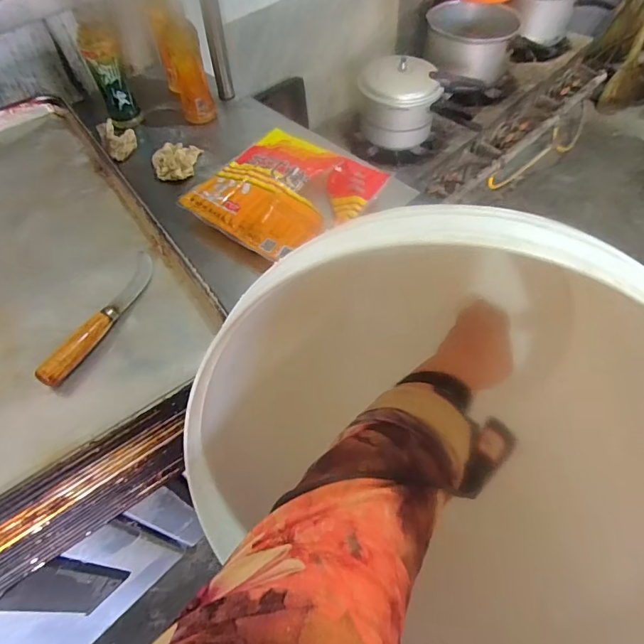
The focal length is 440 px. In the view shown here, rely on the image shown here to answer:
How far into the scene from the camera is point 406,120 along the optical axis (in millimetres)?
1410

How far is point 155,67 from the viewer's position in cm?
113.3

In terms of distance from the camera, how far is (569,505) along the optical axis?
1.734ft

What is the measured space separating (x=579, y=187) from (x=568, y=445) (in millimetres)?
1943

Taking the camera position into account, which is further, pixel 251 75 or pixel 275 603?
pixel 251 75

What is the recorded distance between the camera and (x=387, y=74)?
1378mm

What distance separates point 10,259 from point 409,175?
4.074 feet

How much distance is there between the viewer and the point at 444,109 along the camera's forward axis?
4.883 feet

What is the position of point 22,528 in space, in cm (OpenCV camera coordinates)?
(-27.0, 18.6, 39.3)

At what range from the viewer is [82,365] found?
0.451 meters

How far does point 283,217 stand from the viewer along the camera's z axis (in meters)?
0.739

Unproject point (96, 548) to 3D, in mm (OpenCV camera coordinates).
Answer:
(-369, 370, 714)

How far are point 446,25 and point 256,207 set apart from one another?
144.3 centimetres

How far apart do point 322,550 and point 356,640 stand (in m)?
0.040

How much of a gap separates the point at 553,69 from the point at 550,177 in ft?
1.583

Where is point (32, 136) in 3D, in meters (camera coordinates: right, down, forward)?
(-0.456, -0.293, 0.687)

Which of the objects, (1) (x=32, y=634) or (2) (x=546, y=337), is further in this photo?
(1) (x=32, y=634)

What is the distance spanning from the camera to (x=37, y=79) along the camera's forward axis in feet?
3.298

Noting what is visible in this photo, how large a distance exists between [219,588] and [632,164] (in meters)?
2.543

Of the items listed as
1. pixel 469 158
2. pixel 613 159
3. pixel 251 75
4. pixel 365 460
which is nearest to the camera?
pixel 365 460

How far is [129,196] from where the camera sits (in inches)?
22.99

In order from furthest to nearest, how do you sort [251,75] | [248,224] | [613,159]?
[613,159]
[251,75]
[248,224]

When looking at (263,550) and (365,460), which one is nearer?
(263,550)
